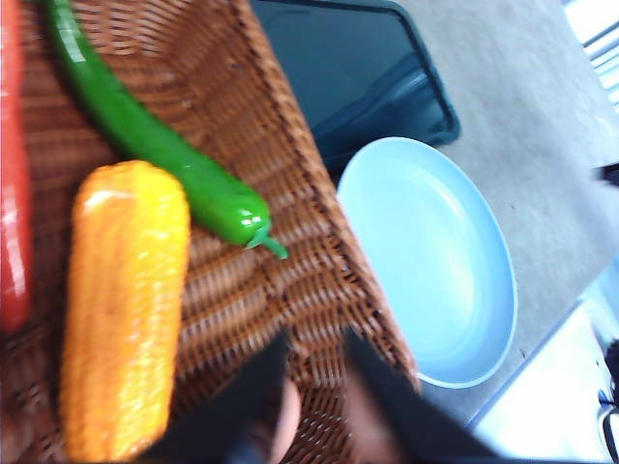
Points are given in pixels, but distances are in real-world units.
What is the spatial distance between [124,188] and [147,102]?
0.094 m

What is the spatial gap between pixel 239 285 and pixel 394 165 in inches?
7.28

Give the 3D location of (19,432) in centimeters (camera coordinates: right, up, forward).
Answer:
(-12.2, -8.2, 17.7)

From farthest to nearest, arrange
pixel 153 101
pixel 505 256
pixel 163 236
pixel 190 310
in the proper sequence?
pixel 505 256 > pixel 153 101 > pixel 190 310 > pixel 163 236

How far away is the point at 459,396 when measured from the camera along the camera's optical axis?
0.346m

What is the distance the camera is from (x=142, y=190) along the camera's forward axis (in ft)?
0.636

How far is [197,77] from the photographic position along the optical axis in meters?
0.274

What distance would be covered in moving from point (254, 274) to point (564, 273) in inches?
15.90

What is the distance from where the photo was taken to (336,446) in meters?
0.227

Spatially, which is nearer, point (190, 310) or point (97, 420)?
point (97, 420)

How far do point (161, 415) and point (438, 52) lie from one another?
0.480 meters

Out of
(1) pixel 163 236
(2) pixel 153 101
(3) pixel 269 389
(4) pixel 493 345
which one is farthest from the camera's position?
(4) pixel 493 345

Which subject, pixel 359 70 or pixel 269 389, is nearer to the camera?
pixel 269 389

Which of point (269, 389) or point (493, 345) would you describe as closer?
point (269, 389)

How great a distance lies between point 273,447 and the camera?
0.310 ft

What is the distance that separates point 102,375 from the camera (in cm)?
17.0

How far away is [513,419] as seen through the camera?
37.1 cm

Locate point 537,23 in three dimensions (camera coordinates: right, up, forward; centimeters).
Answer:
(36.6, 35.4, 75.1)

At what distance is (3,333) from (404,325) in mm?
249

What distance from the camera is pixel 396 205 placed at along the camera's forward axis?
37.3cm

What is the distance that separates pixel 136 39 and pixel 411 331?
272mm

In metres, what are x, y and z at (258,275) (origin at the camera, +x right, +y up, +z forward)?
(-0.039, -0.027, 0.269)

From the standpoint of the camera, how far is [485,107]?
533mm
